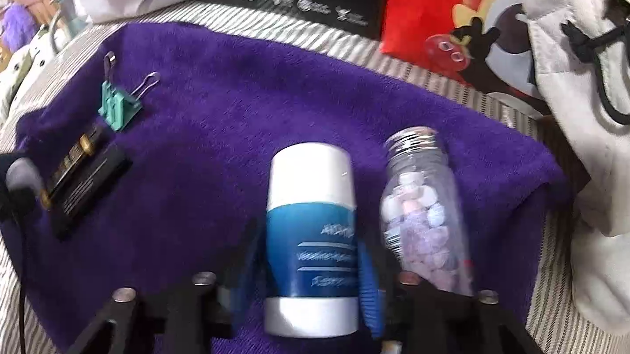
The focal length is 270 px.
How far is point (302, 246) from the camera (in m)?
0.090
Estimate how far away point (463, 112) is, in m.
0.119
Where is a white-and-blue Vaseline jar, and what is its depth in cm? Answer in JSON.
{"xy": [312, 250], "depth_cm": 8.9}
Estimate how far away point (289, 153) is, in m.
0.111
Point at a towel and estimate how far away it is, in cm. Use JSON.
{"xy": [231, 101], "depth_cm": 16.8}
